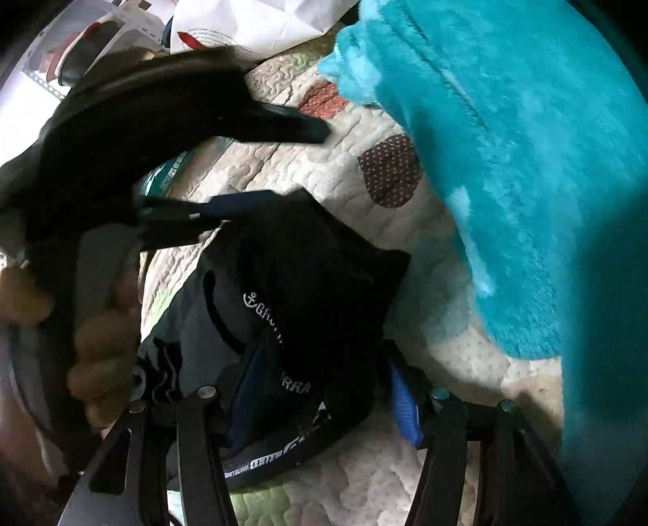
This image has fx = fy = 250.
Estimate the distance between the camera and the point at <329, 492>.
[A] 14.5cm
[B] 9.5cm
B
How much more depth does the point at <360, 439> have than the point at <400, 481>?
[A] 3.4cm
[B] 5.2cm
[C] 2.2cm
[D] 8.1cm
C
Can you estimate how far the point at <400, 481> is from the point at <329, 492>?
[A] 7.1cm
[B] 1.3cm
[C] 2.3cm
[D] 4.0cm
D
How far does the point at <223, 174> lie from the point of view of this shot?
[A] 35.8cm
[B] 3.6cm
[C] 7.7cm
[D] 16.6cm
A
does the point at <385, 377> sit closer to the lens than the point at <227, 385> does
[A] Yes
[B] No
B
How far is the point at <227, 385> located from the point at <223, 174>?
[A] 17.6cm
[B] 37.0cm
B
